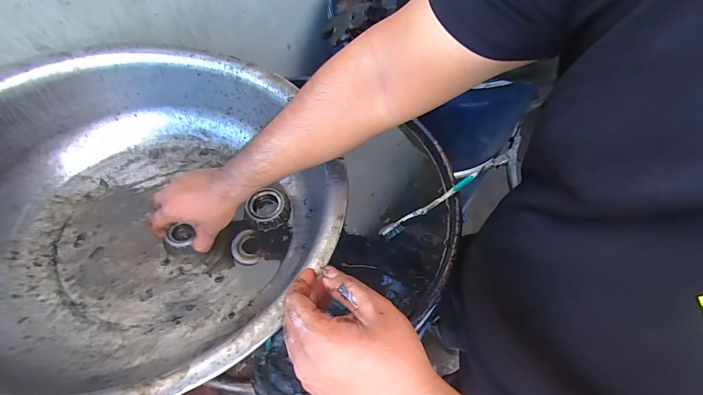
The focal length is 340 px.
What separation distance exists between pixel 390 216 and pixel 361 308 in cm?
30.8

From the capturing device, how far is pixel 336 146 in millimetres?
389

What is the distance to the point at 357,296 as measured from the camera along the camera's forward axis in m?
0.259

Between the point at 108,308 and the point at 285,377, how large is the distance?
0.845 ft

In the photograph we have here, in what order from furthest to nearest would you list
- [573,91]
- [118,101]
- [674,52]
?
[118,101]
[573,91]
[674,52]

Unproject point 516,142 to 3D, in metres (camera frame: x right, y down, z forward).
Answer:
(0.484, -0.161, 1.008)

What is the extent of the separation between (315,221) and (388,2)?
59.4cm

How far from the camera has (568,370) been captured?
0.265m

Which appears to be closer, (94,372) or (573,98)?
(573,98)

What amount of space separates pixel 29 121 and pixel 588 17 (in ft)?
2.212

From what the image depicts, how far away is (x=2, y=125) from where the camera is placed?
0.472 meters

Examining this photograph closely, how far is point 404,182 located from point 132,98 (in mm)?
476

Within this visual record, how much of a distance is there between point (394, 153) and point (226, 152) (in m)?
0.300

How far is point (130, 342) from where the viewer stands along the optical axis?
0.432m

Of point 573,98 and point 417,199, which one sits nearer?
point 573,98

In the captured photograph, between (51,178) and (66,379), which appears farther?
(51,178)

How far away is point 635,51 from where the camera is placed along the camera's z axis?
0.615ft

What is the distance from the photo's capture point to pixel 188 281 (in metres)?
0.487

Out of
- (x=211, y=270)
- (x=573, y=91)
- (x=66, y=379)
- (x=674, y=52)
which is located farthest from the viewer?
(x=211, y=270)

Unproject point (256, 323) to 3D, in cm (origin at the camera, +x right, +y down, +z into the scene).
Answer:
(-9.1, 12.0, 32.8)

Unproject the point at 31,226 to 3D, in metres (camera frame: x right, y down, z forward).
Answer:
(-0.464, 0.042, 0.498)

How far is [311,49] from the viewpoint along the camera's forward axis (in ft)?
3.099

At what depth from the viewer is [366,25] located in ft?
2.370
